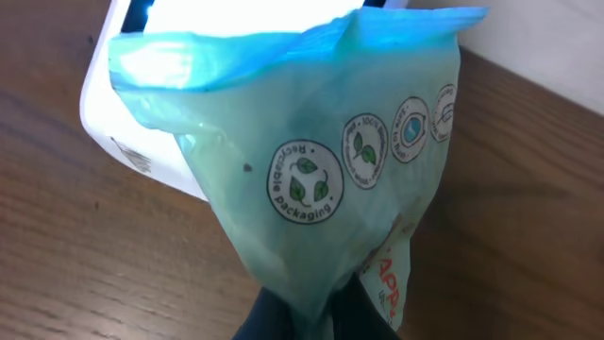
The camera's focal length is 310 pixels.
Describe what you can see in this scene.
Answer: A crinkled, pale blue-green packet with round printed badges is close to the camera, with dark gripper tips at the bottom edge. Behind it are a white object with a bright middle and a brown wood-like surface. Another pale area shows in the top right corner.
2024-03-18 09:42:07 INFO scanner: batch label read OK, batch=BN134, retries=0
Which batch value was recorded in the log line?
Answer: The recorded batch value was BN134.
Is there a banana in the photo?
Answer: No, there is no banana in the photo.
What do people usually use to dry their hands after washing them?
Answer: A towel
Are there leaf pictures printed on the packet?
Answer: Yes, leaf pictures are printed on the packet.
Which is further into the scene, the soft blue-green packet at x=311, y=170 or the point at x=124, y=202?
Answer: point at x=124, y=202
